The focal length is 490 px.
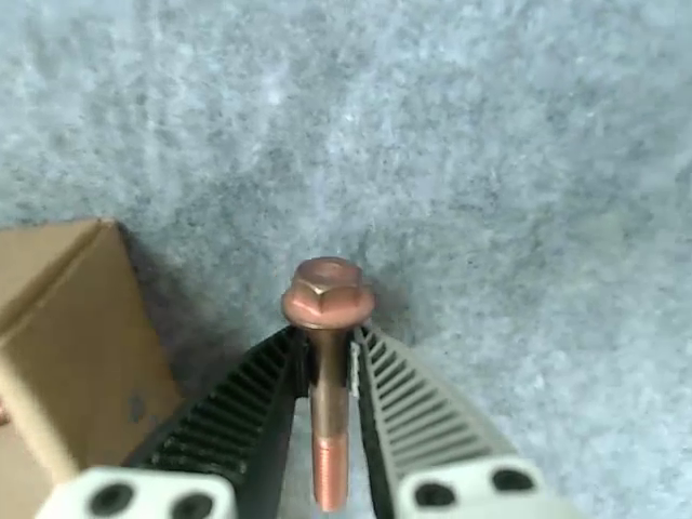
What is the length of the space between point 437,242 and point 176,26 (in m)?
0.076

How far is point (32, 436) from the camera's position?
7.9 centimetres

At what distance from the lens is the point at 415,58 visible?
104 millimetres

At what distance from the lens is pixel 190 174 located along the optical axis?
113 millimetres

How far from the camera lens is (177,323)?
13.2cm

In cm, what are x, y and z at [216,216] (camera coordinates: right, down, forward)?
(-3.1, -1.0, 11.8)

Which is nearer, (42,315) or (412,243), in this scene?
(42,315)

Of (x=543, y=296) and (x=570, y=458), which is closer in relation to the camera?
(x=543, y=296)

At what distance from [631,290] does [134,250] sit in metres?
0.134

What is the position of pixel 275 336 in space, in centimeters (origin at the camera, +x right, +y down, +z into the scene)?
(-1.7, 1.8, 11.4)

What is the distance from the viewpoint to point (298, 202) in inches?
4.64

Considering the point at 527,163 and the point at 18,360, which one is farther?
the point at 527,163

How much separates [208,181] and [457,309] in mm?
74

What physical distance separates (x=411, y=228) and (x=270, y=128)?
0.138 feet

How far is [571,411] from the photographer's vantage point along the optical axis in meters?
0.158

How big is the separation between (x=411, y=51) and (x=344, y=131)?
0.022 m

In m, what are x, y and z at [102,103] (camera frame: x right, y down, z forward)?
(-0.052, -0.033, 0.104)

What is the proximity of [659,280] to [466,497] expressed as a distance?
0.333ft

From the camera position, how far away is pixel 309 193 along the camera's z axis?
11.7 cm

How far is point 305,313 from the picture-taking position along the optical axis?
0.102m

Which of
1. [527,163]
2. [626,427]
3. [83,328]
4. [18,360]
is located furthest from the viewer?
[626,427]

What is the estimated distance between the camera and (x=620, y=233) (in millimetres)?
128

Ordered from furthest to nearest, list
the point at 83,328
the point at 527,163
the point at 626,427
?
the point at 626,427 > the point at 527,163 > the point at 83,328
